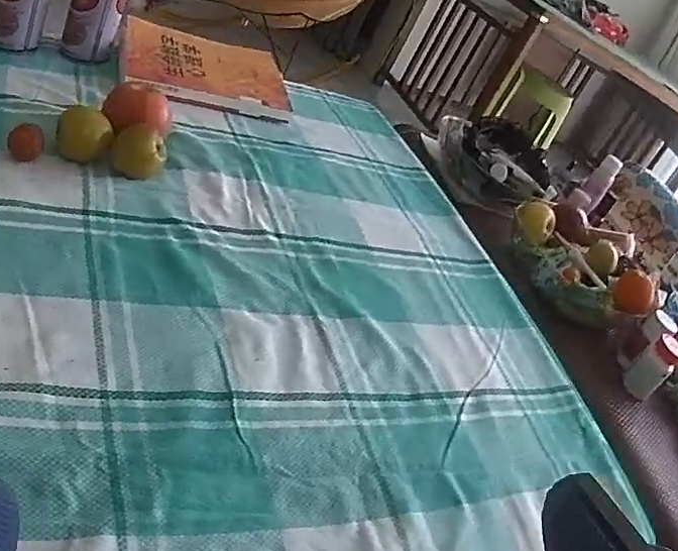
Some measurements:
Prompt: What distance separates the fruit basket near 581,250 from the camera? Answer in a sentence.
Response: It's roughly 35.9 in from the lens.

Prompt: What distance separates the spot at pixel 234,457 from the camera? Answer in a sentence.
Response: It's roughly 13.9 in from the lens.

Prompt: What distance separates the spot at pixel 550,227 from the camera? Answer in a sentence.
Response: It's roughly 35.2 in from the lens.

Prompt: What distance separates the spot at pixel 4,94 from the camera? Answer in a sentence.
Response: It's roughly 20.8 in from the lens.

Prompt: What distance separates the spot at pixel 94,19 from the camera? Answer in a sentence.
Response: It's roughly 24.1 in from the lens.

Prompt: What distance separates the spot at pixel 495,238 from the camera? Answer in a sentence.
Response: It's roughly 35.4 in from the lens.

